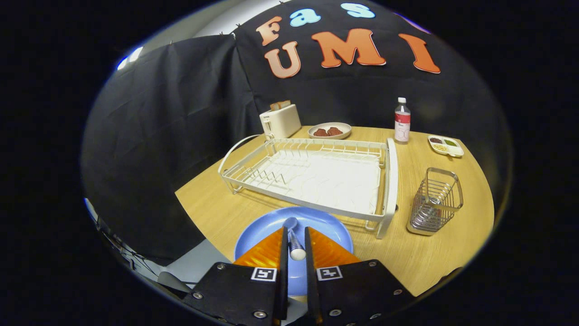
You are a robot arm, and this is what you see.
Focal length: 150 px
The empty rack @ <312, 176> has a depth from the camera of 38.3 cm.
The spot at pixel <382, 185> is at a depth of 28.8 cm.
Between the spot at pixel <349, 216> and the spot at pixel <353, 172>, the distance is 19.0 cm.
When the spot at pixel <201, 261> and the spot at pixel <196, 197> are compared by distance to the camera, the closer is the spot at pixel <196, 197>.
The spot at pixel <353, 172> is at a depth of 35.6 cm.
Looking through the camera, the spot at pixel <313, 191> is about 33.4 cm away.
